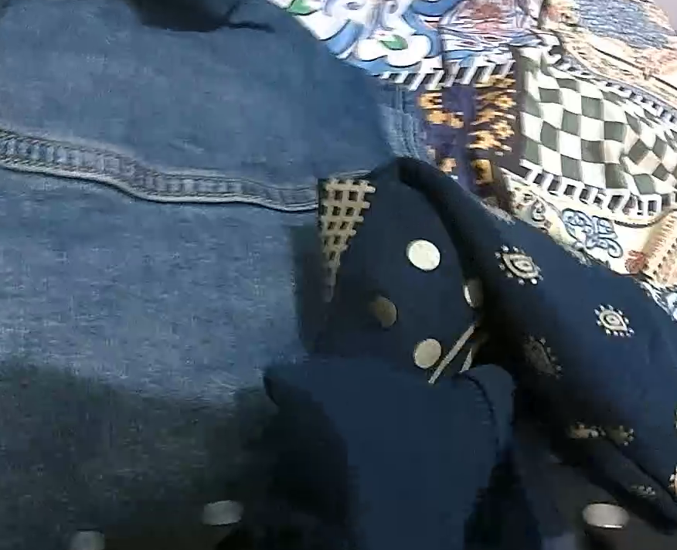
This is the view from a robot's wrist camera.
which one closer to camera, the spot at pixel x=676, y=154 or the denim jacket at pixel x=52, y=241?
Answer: The denim jacket at pixel x=52, y=241 is in front.
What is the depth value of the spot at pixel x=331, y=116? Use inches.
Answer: Close to 7.8 in.
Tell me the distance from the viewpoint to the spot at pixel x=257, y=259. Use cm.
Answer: 15.0 cm from the camera.
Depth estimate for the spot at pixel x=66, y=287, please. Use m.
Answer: Roughly 0.112 m.
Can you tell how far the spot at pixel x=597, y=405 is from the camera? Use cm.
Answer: The depth is 9.4 cm.
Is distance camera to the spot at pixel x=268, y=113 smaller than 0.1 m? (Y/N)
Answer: N
